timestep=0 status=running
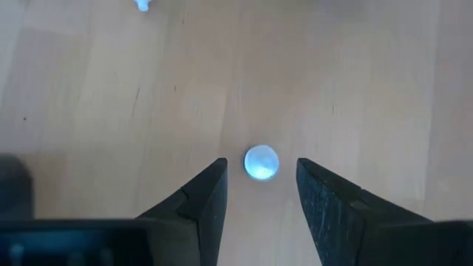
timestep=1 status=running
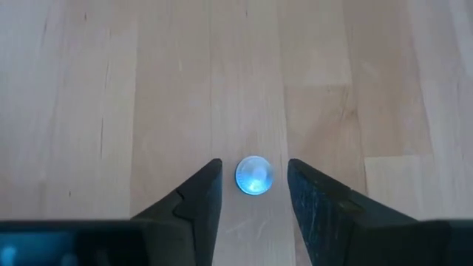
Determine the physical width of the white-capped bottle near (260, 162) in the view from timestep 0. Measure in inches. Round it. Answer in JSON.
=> {"result_in": 1}
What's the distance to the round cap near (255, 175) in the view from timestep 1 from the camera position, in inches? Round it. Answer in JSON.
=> {"result_in": 5}
